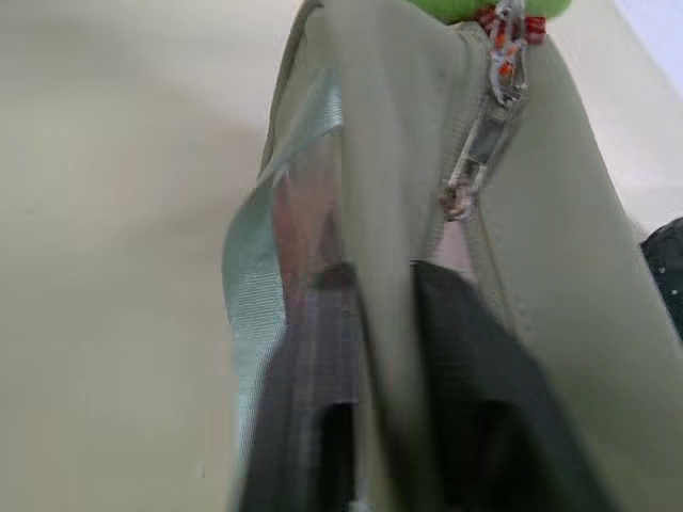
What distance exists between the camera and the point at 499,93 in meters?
0.115

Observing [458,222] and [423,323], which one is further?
[458,222]

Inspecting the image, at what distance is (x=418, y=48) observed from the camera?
0.350 feet

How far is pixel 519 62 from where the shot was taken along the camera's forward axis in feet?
0.388

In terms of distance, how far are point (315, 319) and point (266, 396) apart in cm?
1.4

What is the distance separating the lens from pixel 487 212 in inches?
4.49

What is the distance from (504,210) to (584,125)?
34 mm

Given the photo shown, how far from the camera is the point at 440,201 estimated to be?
10.4 cm

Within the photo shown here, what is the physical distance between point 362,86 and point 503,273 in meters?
0.058

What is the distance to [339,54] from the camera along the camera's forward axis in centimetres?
10.0

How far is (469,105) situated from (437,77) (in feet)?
0.039

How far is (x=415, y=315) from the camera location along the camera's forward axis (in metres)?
0.078

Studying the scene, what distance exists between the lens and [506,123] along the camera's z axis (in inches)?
4.58

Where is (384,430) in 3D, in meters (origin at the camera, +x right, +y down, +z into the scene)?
(0.008, 0.029, 0.070)

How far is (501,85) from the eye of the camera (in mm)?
115

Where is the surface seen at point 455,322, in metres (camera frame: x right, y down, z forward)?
(0.019, 0.011, 0.068)

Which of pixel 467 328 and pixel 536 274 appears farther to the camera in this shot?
pixel 536 274

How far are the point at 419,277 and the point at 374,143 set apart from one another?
32mm

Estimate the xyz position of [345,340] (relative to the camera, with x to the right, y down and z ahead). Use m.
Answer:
(0.001, 0.013, 0.064)

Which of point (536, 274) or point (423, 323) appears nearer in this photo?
point (423, 323)

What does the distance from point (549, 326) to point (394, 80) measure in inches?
2.76
